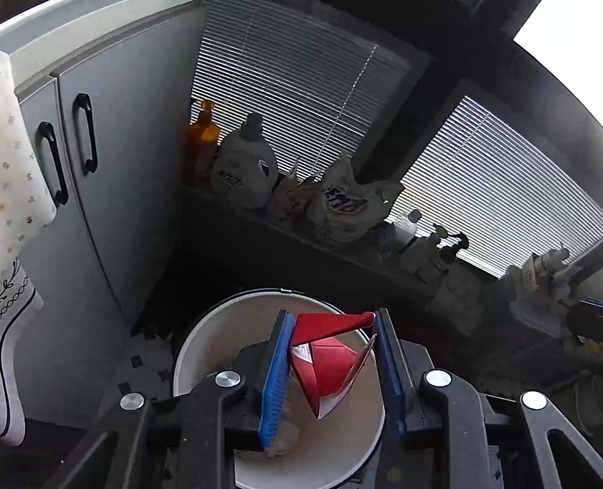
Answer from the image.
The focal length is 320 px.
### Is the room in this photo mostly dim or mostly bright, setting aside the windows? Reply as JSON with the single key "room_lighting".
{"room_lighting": "dim"}

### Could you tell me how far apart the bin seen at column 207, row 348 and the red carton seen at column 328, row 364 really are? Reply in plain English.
The distance from the bin seen at column 207, row 348 to the red carton seen at column 328, row 364 is 28.7 cm.

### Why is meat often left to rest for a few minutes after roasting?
Resting helps the meat keep more of its juices when it is cut.

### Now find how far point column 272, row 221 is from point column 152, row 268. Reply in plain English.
Point column 152, row 268 and point column 272, row 221 sit about 36.6 cm from each other.

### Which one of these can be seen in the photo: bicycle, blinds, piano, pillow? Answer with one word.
Blinds

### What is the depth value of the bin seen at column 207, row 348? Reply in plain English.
The distance between the lens and the bin seen at column 207, row 348 is 36.3 cm.

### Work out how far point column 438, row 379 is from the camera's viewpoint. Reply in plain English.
Looking through the camera, point column 438, row 379 is about 7.1 cm away.

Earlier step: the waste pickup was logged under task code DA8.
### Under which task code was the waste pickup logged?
Task code DA8

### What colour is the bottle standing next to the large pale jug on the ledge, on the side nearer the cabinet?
Orange

